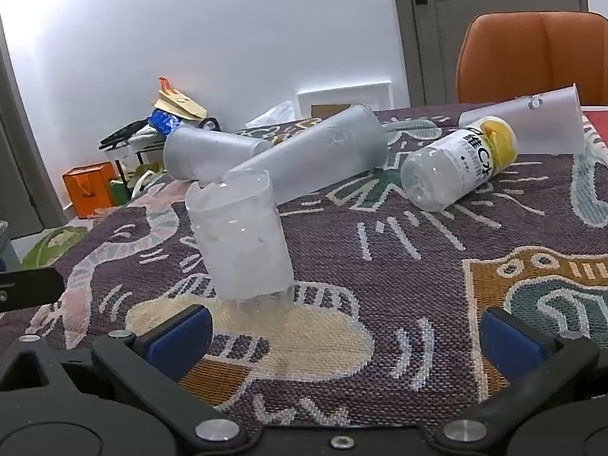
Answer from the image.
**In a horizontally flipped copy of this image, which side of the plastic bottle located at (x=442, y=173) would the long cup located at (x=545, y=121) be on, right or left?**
Left.

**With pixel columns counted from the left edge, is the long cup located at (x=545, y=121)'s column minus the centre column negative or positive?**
Positive.

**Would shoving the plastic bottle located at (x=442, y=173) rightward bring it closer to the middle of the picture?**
No.

